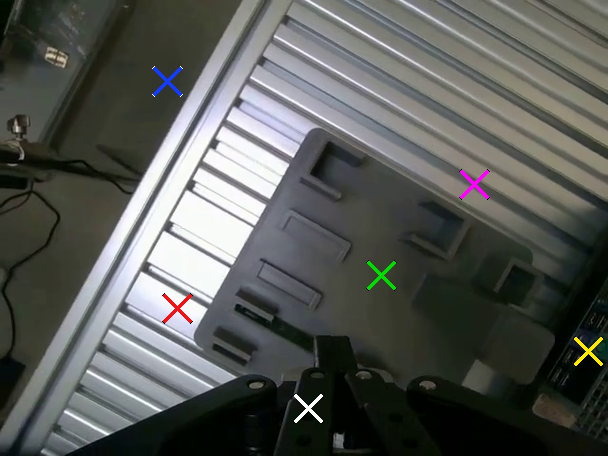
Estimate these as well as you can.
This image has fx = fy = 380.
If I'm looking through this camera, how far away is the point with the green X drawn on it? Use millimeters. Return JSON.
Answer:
{"value_mm": 309}
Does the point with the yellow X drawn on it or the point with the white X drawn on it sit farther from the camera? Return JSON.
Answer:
{"value": "point with the yellow X drawn on it"}
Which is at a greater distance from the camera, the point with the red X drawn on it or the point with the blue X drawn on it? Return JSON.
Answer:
{"value": "point with the blue X drawn on it"}
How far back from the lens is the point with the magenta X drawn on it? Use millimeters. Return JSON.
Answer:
{"value_mm": 316}
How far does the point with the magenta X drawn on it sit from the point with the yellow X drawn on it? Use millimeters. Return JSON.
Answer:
{"value_mm": 153}
